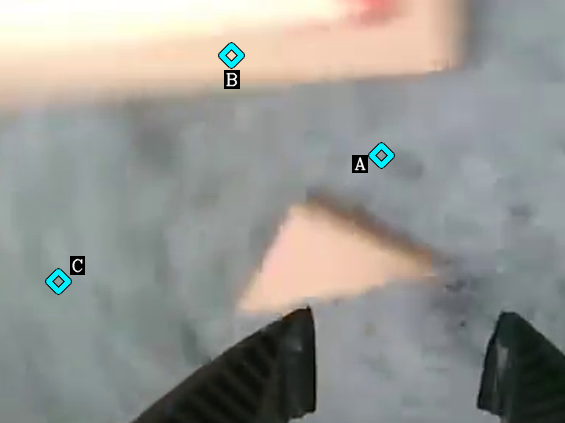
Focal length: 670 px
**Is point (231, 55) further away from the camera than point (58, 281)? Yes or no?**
No

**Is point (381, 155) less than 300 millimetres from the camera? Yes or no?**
Yes

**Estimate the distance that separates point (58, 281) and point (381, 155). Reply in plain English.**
Around 83 millimetres, point to point.

